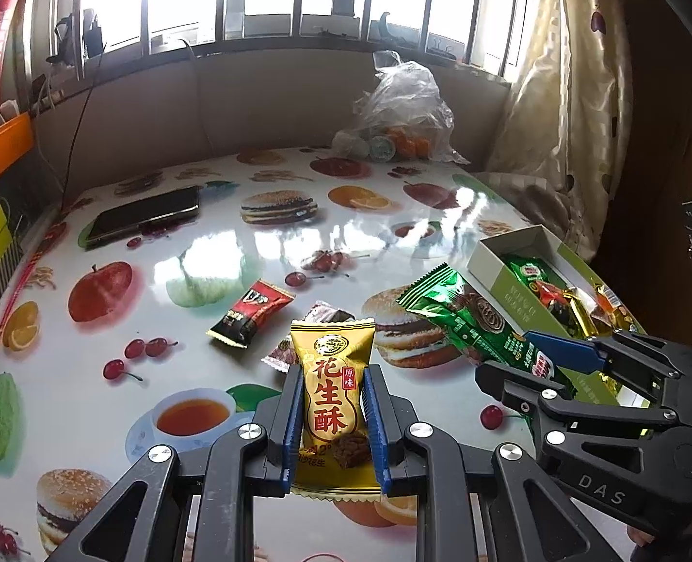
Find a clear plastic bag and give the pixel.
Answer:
[401,114]

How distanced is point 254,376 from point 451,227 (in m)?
0.288

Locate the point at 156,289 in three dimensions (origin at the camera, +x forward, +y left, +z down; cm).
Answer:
(23.3, 17.2, 0.6)

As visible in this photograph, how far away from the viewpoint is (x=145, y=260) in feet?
0.852

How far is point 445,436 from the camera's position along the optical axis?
73 millimetres

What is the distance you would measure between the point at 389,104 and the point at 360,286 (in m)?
0.343

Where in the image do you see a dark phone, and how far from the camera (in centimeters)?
(144,212), 31.0 centimeters

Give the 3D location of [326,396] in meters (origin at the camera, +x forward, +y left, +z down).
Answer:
(0.103, 0.007, 0.042)

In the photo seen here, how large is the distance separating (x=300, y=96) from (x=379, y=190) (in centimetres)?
26.7

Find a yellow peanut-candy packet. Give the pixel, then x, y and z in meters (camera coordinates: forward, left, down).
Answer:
(333,400), at (0.102, 0.004, 0.043)

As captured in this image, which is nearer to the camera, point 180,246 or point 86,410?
point 86,410

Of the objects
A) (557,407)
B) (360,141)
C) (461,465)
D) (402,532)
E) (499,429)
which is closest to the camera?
(461,465)

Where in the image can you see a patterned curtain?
(561, 94)

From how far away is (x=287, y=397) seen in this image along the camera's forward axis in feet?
0.306

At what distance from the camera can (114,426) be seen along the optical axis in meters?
0.139

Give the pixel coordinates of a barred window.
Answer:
[284, 2]

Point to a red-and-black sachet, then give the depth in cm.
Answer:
(250, 320), 20.4 cm

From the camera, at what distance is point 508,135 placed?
0.638m

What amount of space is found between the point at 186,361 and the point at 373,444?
0.164 meters

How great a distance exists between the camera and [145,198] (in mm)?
354

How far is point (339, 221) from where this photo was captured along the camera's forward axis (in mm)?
334

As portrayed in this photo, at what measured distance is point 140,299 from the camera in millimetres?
222

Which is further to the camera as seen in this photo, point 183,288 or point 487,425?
point 183,288
